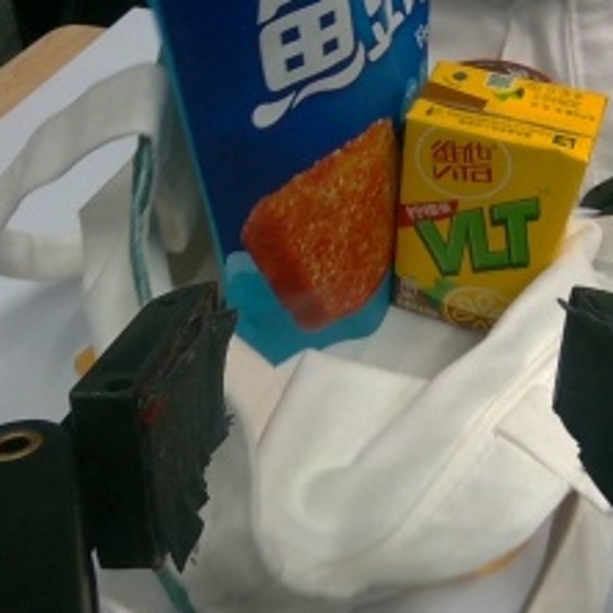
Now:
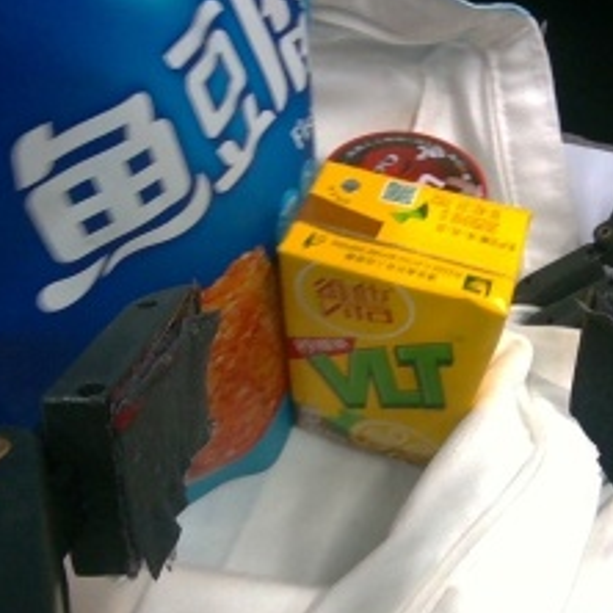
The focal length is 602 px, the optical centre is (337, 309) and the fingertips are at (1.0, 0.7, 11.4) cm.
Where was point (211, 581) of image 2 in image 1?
[346, 362]
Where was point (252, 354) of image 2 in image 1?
[374, 213]
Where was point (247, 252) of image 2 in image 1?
[381, 118]
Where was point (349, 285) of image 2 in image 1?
[459, 146]
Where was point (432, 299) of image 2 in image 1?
[527, 153]
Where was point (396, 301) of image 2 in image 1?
[497, 158]
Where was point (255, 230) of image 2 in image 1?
[388, 102]
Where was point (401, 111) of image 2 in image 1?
[489, 49]
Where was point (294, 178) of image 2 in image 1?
[415, 69]
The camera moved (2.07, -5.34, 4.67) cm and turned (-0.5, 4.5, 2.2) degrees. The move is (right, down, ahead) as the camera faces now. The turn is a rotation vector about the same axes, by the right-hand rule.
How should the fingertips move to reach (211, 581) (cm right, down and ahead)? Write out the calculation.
In image 1: (346, 362)
Lens distortion: small
With the camera's turn undone = (346, 362) rotated by (0.5, -4.5, -2.2) degrees = (301, 357)
Shift in y = 357 − 581 = -224 px
Pixels from centre = 357 − 309 = 48 px
Depth = (focal length × move down − pixels from centre × move ahead) ÷ shift = (602 × (-5.34) − 48 × 4.67) ÷ (-224) = (-3214.68 − 224.16) ÷ (-224) = -3438.84 ÷ (-224) = 15.4 cm
Right of the camera = (x − centre x) × depth ÷ focal length = (211 − 337) × 15.4 ÷ 602 = -3.2 cm
Down from the camera = (y − centre y) × depth ÷ focal length = (581 − 309) × 15.4 ÷ 602 = 7.0 cm
Offset = (right, down, depth) − fingertips = (-3.2, 7.0, 15.4) − (1.0, 0.7, 11.4) = (-4.2, 6.3, 4.0) cm
Is that point where the fingertips would close? no
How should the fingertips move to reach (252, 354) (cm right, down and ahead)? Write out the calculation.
In image 1: (374, 213)
Lens distortion: small
With the camera's turn undone = (374, 213) rotated by (0.5, -4.5, -2.2) degrees = (323, 207)
Shift in y = 207 − 354 = -147 px
Pixels from centre = 207 − 309 = -102 px
Depth = (focal length × move down − pixels from centre × move ahead) ÷ shift = (602 × (-5.34) − (-102) × 4.67) ÷ (-147) = (-3214.68 − (-476.34)) ÷ (-147) = -2738.34 ÷ (-147) = 18.6 cm
Right of the camera = (x − centre x) × depth ÷ focal length = (252 − 337) × 18.6 ÷ 602 = -2.6 cm
Down from the camera = (y − centre y) × depth ÷ focal length = (354 − 309) × 18.6 ÷ 602 = 1.4 cm
Offset = (right, down, depth) − fingertips = (-2.6, 1.4, 18.6) − (1.0, 0.7, 11.4) = (-3.6, 0.7, 7.2) cm
Is that point where the fingertips would close? no
